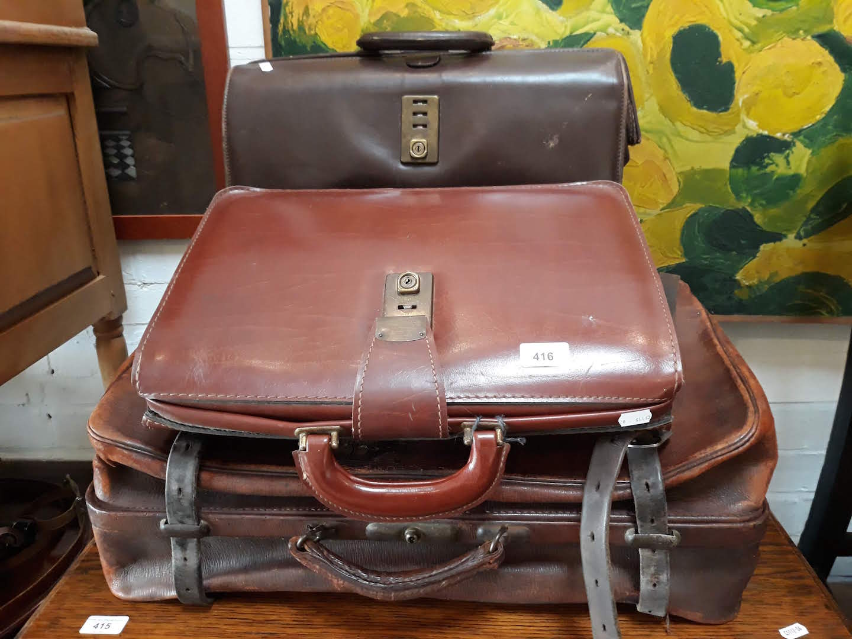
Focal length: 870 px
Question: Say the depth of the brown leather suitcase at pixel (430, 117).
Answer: approximately 35.7 inches

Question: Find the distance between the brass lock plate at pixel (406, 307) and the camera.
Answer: approximately 29.1 inches

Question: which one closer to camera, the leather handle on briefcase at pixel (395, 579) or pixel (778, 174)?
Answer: the leather handle on briefcase at pixel (395, 579)

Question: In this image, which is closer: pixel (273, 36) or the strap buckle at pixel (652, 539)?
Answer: the strap buckle at pixel (652, 539)

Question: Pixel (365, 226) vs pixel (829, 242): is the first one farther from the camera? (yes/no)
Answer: no

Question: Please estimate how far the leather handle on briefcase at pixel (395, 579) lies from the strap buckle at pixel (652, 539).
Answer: approximately 8.6 inches

